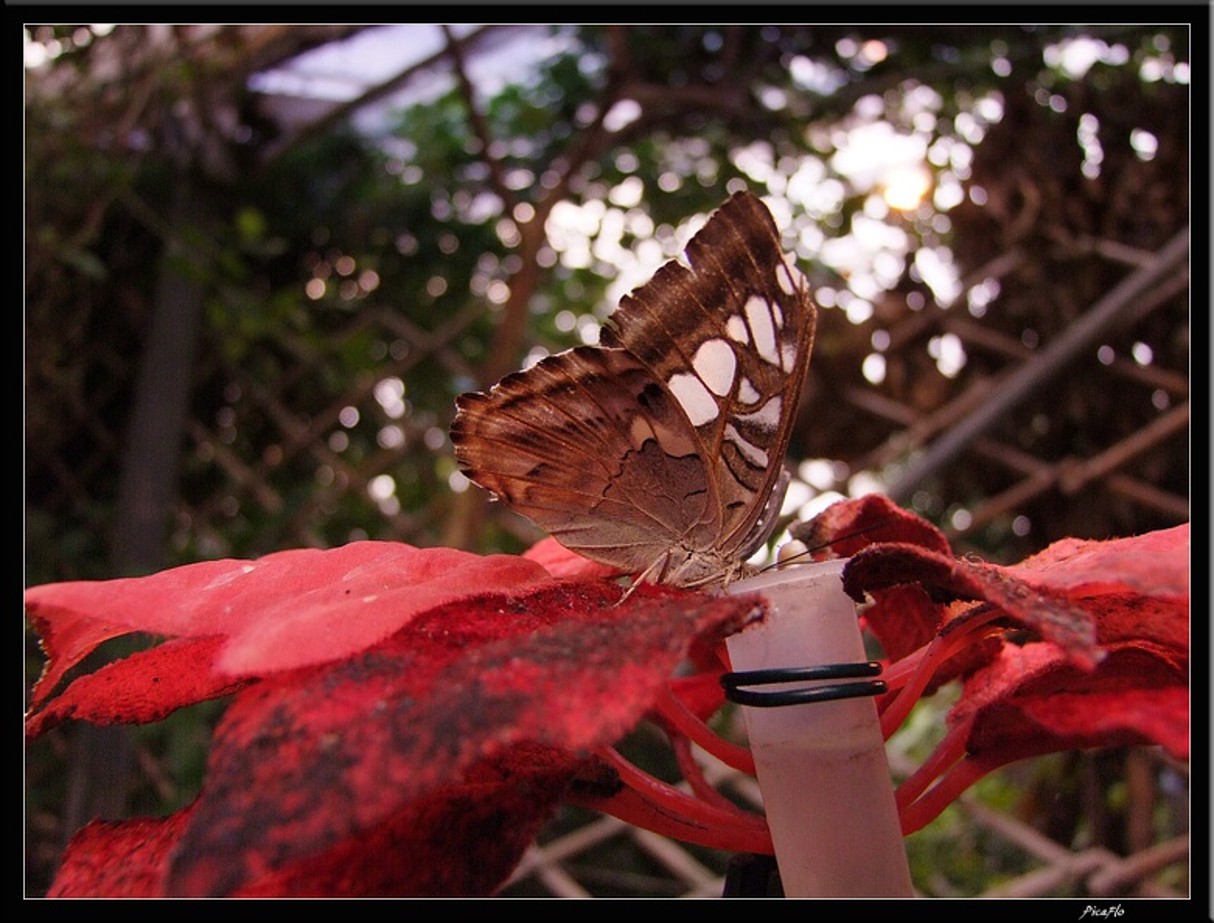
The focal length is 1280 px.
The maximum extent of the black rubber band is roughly 2 cm.
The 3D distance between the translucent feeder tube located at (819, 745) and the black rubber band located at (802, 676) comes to 1 cm.
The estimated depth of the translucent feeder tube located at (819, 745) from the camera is 15 cm.
